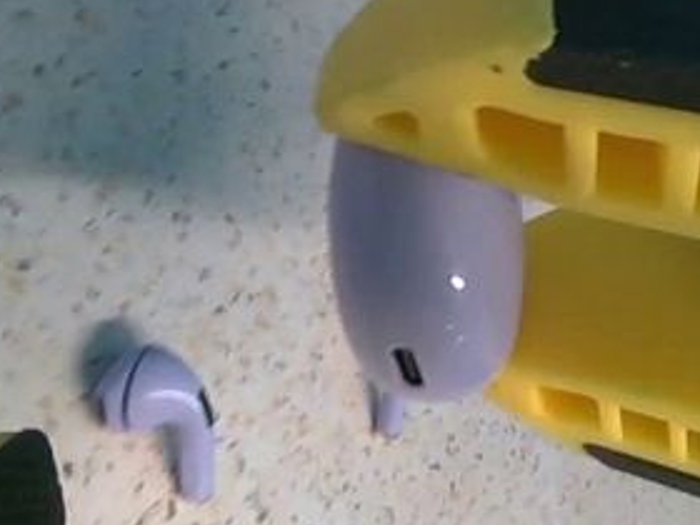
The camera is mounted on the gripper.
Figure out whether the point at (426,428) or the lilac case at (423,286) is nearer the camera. the lilac case at (423,286)
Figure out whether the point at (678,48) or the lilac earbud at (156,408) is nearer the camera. the point at (678,48)
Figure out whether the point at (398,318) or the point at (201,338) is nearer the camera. the point at (398,318)
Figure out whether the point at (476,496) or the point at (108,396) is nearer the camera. the point at (108,396)
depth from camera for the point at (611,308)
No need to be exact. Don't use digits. six inches
